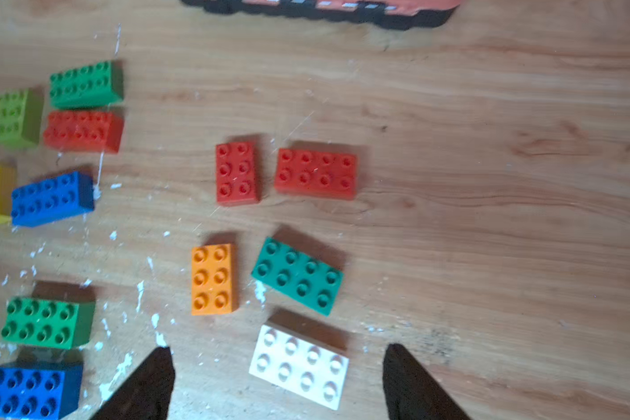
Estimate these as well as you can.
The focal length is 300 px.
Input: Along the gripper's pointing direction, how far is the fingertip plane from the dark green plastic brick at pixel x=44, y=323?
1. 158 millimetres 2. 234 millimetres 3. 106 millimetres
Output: 3.
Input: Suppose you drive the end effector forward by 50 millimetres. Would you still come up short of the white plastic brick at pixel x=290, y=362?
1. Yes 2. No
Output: 1.
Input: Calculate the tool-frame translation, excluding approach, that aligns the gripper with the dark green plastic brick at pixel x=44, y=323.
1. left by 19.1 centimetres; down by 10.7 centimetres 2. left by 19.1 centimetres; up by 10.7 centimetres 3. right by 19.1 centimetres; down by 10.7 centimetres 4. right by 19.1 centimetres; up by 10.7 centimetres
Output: 1.
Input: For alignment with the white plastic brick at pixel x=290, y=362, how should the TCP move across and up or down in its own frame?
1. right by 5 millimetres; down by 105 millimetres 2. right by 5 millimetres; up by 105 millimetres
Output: 1.
